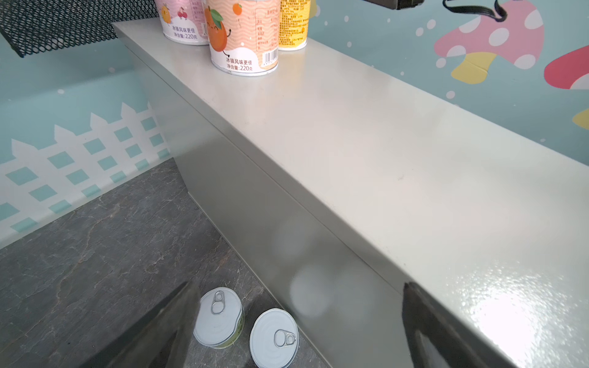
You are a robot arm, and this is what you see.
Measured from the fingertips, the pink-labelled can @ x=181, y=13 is 283 millimetres away.
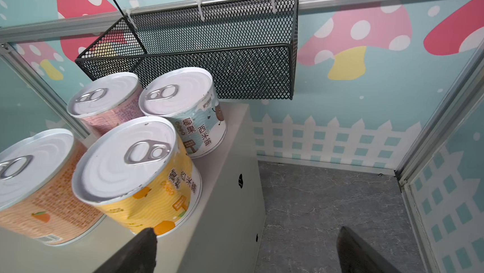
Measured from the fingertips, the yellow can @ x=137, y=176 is 83 millimetres away.
